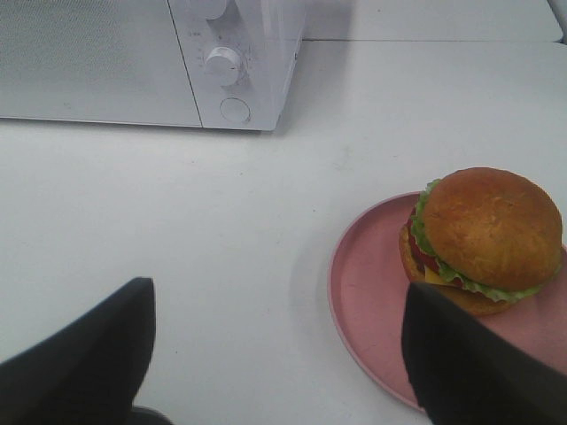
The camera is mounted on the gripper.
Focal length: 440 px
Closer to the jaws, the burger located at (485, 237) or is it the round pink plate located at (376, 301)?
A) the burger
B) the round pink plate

A

